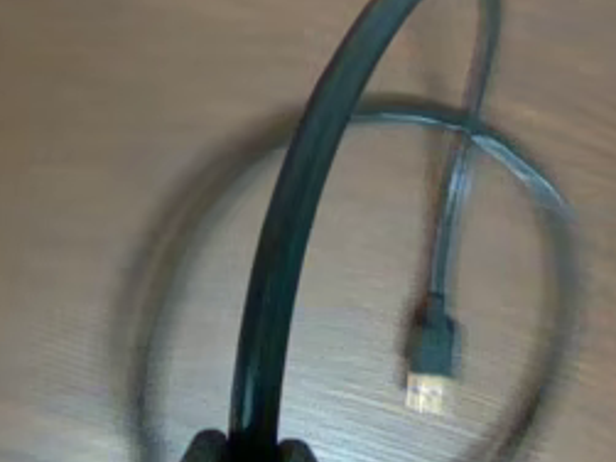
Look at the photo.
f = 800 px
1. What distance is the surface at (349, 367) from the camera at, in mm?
about 272 millimetres
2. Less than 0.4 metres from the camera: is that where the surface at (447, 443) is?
yes
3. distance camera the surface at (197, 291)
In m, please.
about 0.251 metres
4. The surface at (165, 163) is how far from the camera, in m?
about 0.240 metres
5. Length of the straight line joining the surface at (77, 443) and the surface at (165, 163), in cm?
about 9.2 centimetres
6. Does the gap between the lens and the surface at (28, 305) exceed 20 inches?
no
